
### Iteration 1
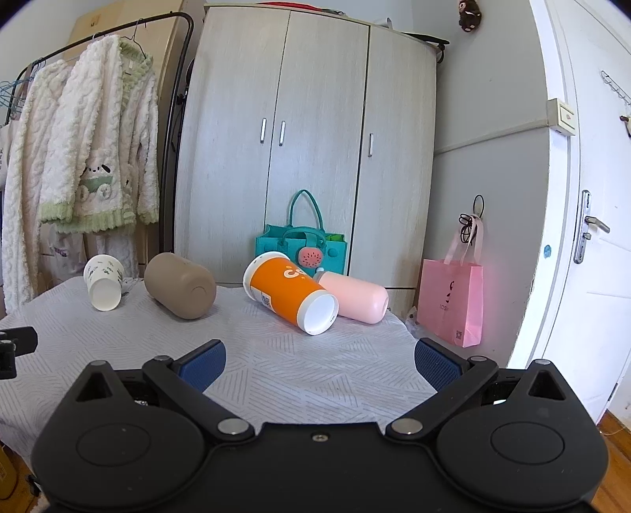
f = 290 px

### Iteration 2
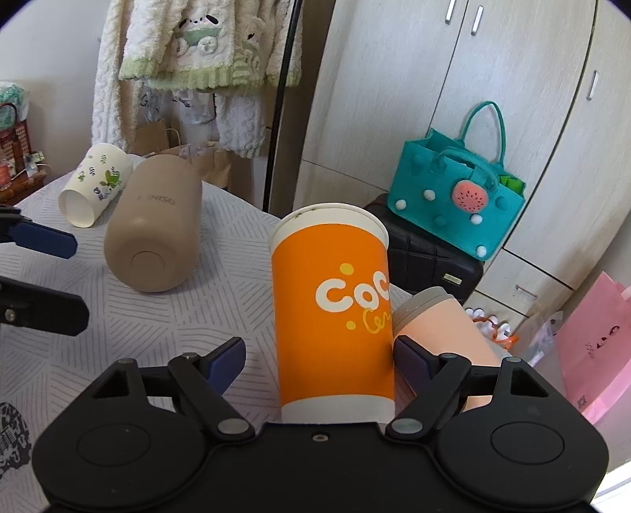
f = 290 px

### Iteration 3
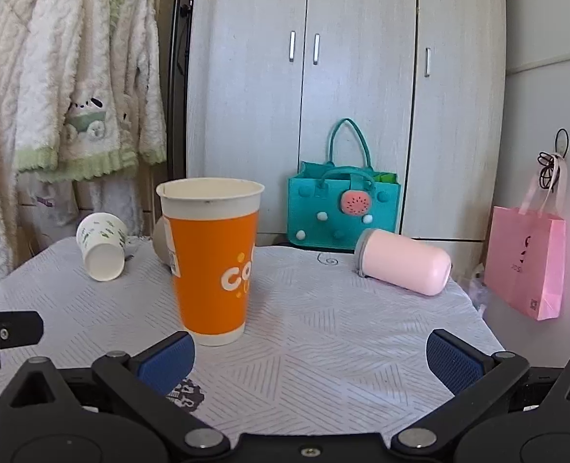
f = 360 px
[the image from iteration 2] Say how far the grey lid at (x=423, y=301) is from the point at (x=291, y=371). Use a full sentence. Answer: The distance of the grey lid at (x=423, y=301) from the point at (x=291, y=371) is about 100 mm.
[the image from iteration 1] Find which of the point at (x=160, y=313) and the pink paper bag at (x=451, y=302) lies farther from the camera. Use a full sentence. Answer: Between the point at (x=160, y=313) and the pink paper bag at (x=451, y=302), the one lying at greater depth is the pink paper bag at (x=451, y=302).
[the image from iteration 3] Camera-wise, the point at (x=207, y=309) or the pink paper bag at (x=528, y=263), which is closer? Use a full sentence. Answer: In the depth comparison of the point at (x=207, y=309) and the pink paper bag at (x=528, y=263), the closer one is the point at (x=207, y=309).
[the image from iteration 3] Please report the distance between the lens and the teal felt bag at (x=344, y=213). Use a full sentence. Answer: The teal felt bag at (x=344, y=213) is at a depth of 944 mm.
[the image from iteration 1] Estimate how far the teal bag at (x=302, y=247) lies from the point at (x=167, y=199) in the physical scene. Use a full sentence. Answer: Measured point to point, the point at (x=167, y=199) and the teal bag at (x=302, y=247) are 638 mm apart.
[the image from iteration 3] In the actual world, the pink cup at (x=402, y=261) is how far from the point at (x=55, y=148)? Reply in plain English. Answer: Straight-line distance, the pink cup at (x=402, y=261) to the point at (x=55, y=148): 735 mm.
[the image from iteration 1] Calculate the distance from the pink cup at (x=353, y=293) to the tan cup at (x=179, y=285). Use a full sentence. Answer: The actual distance between the pink cup at (x=353, y=293) and the tan cup at (x=179, y=285) is close to 245 mm.
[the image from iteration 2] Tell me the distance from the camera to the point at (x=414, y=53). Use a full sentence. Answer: Along the camera's viewing axis, the point at (x=414, y=53) is 585 mm out.
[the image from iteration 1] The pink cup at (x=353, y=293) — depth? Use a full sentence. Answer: Relative to the camera, the pink cup at (x=353, y=293) sits at a depth of 434 mm.
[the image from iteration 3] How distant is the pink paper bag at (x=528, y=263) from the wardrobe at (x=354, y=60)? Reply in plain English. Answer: Straight-line distance, the wardrobe at (x=354, y=60) to the pink paper bag at (x=528, y=263): 788 mm.
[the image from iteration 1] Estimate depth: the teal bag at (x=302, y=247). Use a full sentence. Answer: Measured from the camera, the teal bag at (x=302, y=247) is 948 mm away.
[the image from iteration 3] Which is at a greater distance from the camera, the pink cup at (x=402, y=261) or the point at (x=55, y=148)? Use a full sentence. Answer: As for the pink cup at (x=402, y=261) and the point at (x=55, y=148), the farther away is the point at (x=55, y=148).
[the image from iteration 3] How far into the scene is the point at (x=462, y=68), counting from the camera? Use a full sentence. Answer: The image puts the point at (x=462, y=68) at a depth of 1022 mm.
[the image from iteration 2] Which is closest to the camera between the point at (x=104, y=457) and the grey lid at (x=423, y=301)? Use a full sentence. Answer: The nearer to the camera, of the point at (x=104, y=457) and the grey lid at (x=423, y=301), is the point at (x=104, y=457).
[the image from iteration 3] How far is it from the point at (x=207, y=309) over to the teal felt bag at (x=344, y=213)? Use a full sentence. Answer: A string stretched from the point at (x=207, y=309) to the teal felt bag at (x=344, y=213) would measure 696 mm.
